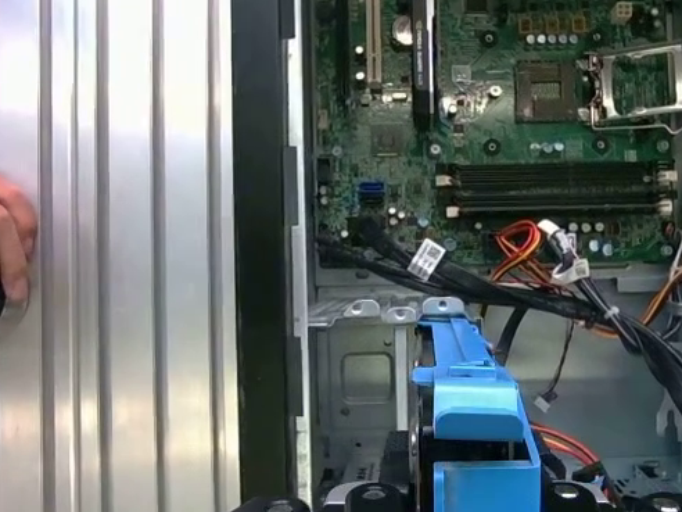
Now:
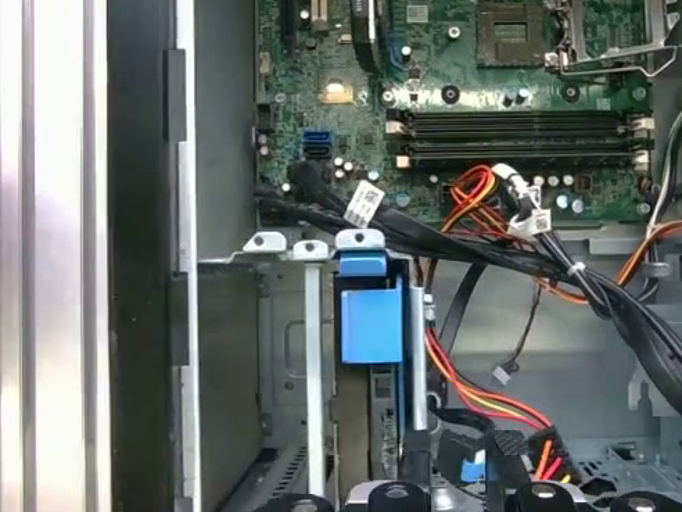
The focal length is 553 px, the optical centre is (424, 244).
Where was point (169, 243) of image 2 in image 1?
[285, 312]
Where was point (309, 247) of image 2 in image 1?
[400, 313]
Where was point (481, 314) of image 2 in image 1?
[519, 345]
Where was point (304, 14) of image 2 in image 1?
[359, 75]
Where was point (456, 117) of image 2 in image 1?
[498, 169]
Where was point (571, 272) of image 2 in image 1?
[607, 316]
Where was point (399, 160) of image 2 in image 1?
[449, 210]
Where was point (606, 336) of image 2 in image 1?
[632, 363]
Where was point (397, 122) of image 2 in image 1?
[446, 176]
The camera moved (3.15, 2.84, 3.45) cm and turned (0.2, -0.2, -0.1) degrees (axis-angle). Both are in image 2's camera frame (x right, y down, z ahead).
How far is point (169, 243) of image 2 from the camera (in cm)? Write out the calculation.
Same point in image 1: (285, 312)
Lens distortion: small
Without the rotation = (285, 312) rotated by (-0.2, 0.2, 0.1) degrees = (287, 314)
Disparity in x = 287 - 169 = 118 px
Pixels from centre = 287 - 424 = -137 px
Depth = (focal length · move right - pixels from centre · move ahead) / disparity = (553 · 3.15 - (-137) · 3.45) / 118 = (1741.95 - (-472.65)) / 118 = 2214.6 / 118 = 18.8 cm
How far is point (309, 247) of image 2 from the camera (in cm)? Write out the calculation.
Same point in image 1: (400, 313)
Lens distortion: small
Without the rotation = (400, 313) rotated by (-0.2, 0.2, 0.1) degrees = (402, 315)
Disparity in x = 402 - 309 = 93 px
Pixels from centre = 402 - 424 = -22 px
Depth = (focal length · move right - pixels from centre · move ahead) / disparity = (553 · 3.15 - (-22) · 3.45) / 93 = (1741.95 - (-75.9)) / 93 = 1817.85 / 93 = 19.5 cm
